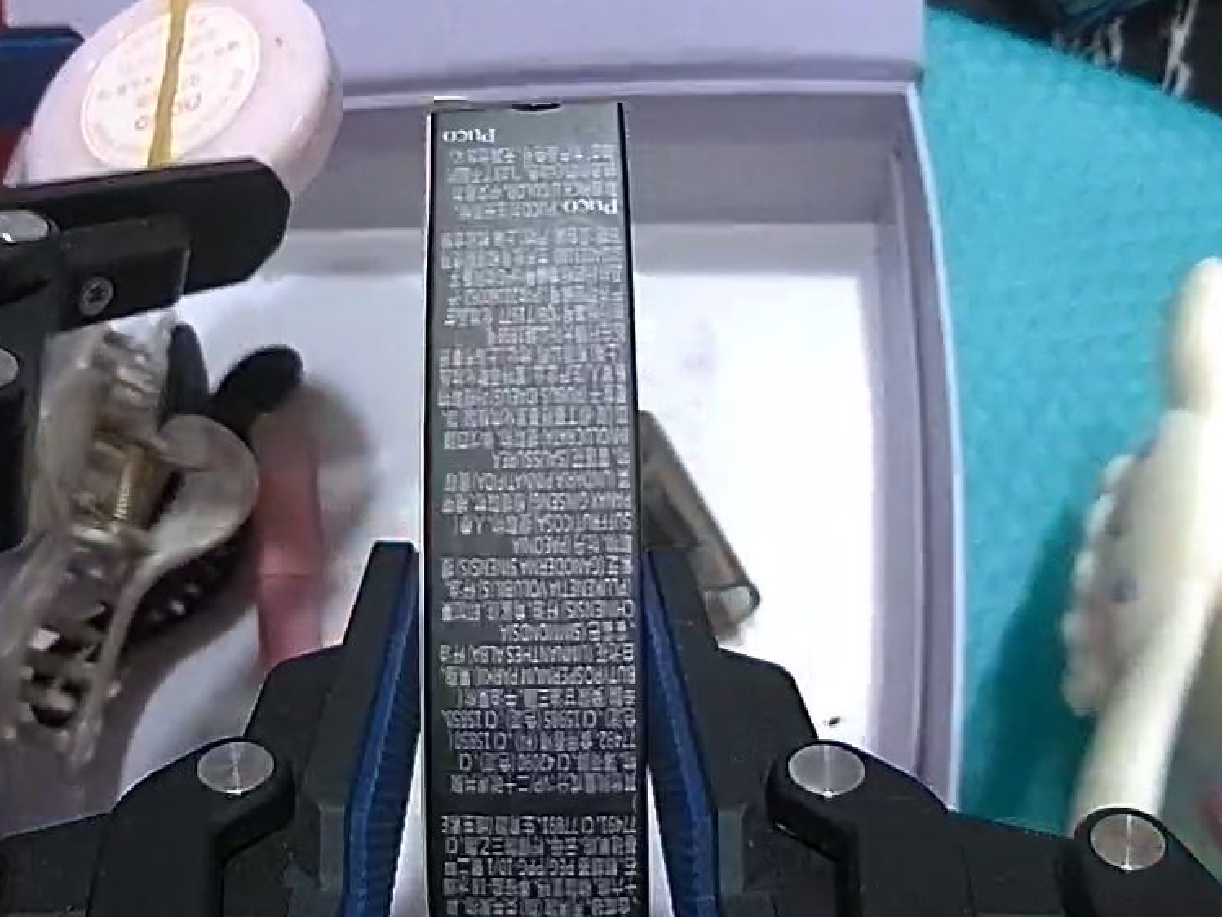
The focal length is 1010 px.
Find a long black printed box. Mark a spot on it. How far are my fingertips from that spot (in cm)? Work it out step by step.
Where the fingertips would meet: pixel (539, 585), depth ≈ 12.9 cm
Long black printed box: pixel (537, 885), depth ≈ 9.6 cm
Forward = object depth - fingertip depth = 9.6 - 12.9 = -3.3 cm
Right of the fingertips ≈ 0.0 cm
Down from the fingertips ≈ 2.6 cm
Total distance = √(forward² + right² + down²) = √((-3.3)² + 0.0² + 2.6²) = 4.2 cm
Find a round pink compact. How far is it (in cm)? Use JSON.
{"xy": [221, 67], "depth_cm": 15.1}
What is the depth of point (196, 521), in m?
0.202
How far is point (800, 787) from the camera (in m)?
0.075
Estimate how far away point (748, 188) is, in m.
0.230
